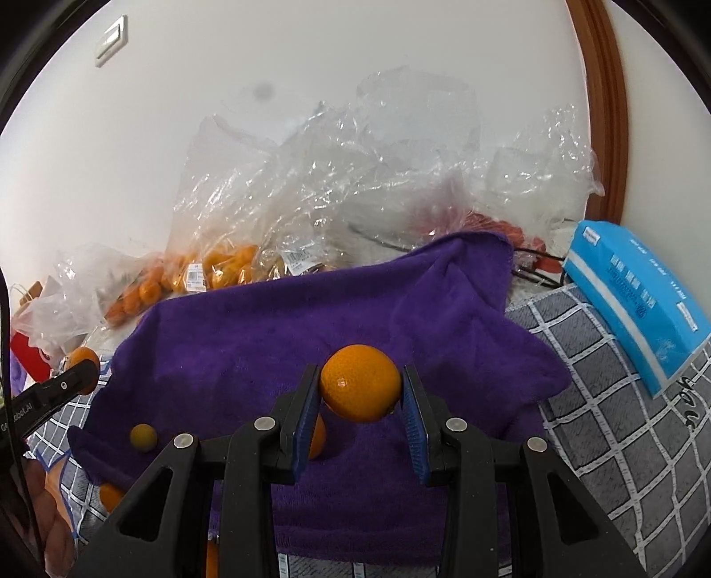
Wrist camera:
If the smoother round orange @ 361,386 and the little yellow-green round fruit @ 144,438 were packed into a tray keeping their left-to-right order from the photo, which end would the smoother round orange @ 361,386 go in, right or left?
Right.
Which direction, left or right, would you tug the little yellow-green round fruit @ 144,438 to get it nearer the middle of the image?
Right.
